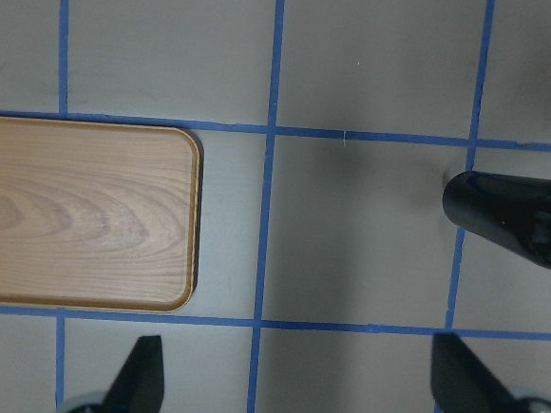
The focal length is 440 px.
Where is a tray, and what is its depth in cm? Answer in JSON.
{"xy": [77, 213], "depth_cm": 52.2}
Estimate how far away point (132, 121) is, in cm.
51.2
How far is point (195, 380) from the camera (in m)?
0.55
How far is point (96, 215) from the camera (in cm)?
52.2
